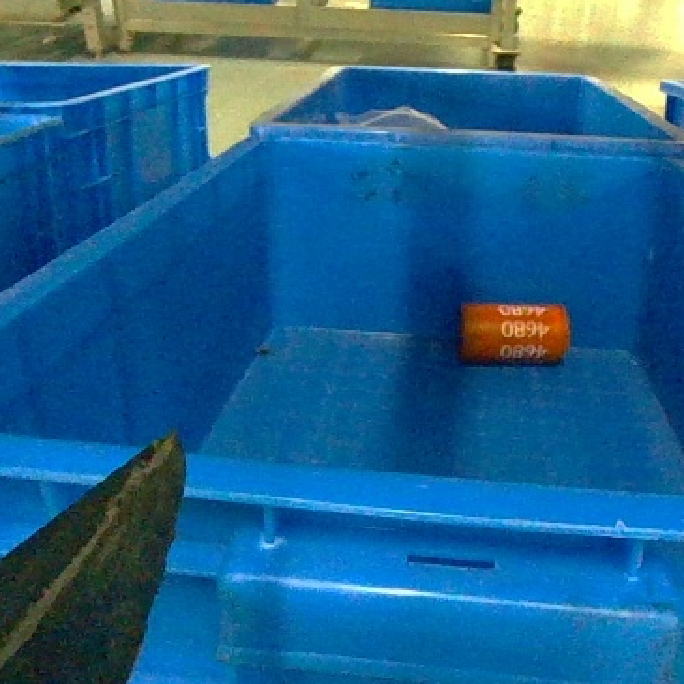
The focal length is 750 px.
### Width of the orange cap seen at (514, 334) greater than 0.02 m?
Yes.

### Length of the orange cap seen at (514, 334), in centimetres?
At full length, the orange cap seen at (514, 334) measures close to 8.0 cm.

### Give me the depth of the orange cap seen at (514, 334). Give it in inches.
The orange cap seen at (514, 334) appears at a camera distance of 21.3 in.

